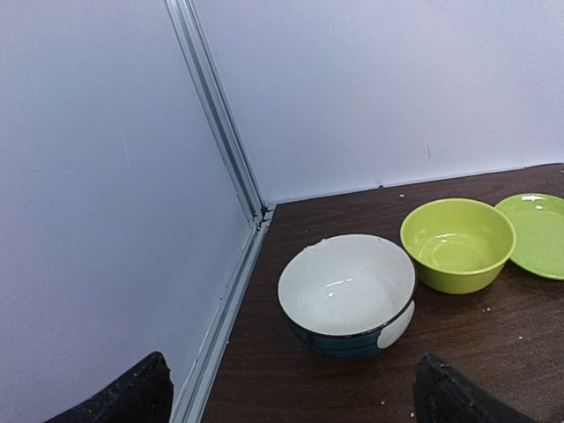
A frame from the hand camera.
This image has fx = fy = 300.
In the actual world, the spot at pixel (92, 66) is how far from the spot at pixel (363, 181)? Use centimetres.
42.5
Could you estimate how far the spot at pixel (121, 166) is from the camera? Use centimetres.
25.7
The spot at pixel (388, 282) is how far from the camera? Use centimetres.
24.7
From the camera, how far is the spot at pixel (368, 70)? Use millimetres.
389
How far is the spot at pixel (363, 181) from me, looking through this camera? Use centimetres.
48.7
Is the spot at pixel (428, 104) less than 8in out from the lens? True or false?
False.
